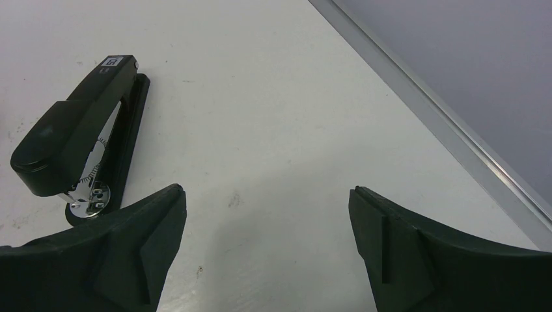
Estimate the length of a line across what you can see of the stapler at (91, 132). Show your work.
Physical size ≈ 6.7 cm
Opposite edges: (59, 101), (128, 169)
Apparent size = √((128 − 59)² + (169 − 101)²) = 97 px
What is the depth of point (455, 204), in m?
0.213
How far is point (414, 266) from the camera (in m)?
0.085
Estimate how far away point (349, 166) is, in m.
0.231
